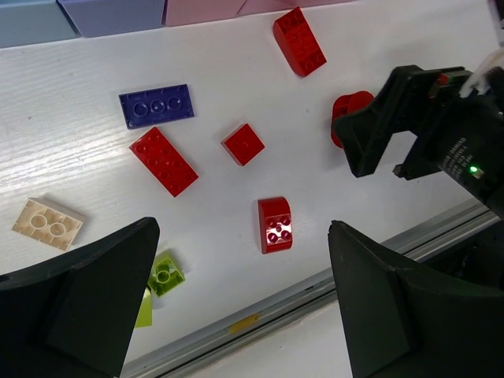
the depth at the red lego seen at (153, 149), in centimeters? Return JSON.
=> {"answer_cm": 28.9}
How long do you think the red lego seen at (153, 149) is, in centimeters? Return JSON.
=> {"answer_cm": 6.3}
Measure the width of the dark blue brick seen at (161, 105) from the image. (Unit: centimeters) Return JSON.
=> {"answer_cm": 3.1}
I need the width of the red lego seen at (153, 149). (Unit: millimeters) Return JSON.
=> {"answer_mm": 31}
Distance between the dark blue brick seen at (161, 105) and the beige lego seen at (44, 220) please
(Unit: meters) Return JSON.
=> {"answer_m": 0.146}
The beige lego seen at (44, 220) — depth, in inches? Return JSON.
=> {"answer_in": 10.5}
